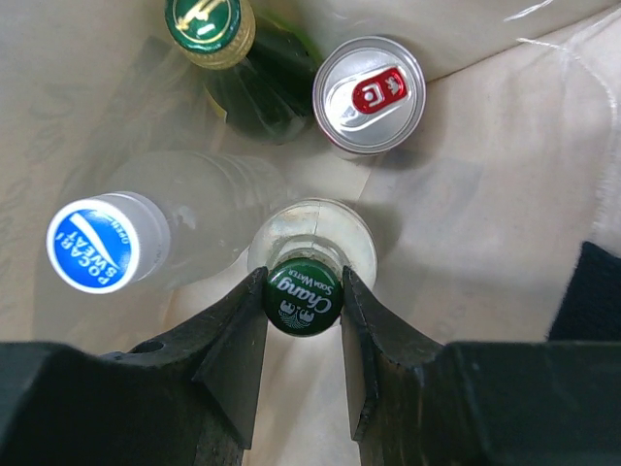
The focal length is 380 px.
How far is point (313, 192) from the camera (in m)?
0.317
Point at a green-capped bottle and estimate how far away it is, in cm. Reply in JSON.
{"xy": [259, 68], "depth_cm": 16.7}
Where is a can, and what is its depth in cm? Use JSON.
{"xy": [370, 91], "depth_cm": 17.4}
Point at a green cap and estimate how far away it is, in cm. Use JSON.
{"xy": [296, 288], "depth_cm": 12.2}
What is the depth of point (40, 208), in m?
0.141
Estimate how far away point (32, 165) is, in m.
0.127
